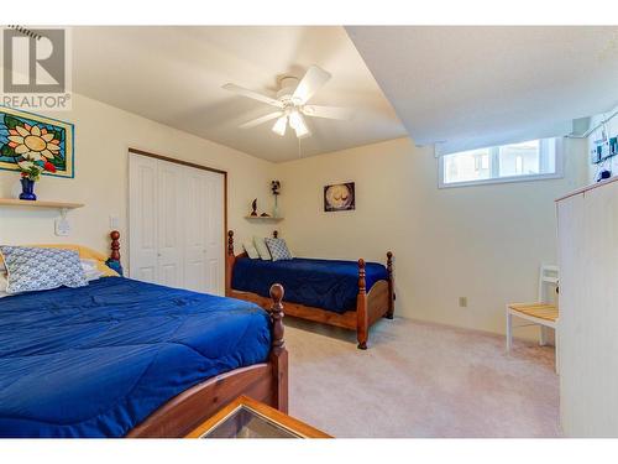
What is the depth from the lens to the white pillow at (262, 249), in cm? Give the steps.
Edges: (257, 236), (265, 260)
Actual span across the line of sight ~ 36.5 cm
Span in the image = sqrt((265 - 257)**2 + (260 - 236)**2) = 25 px
Focal length ~ 260 px
Depth = focal length * actual span / span in the image = 260 * 36.5 / 25 = 379.6 cm
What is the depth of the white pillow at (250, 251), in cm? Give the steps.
Edges: (246, 241), (256, 259)
Actual span across the line of sight ~ 29.3 cm
Span in the image = sqrt((256 - 246)**2 + (259 - 241)**2) = 21 px
Depth = focal length * actual span / span in the image = 260 * 29.3 / 21 = 362.8 cm
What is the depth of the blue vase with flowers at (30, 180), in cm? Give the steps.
Edges: (33, 158), (33, 201)
Actual span across the line of sight ~ 32.1 cm
Span in the image = 201 - 158 = 43 px
Depth = focal length * actual span / span in the image = 260 * 32.1 / 43 = 194.1 cm
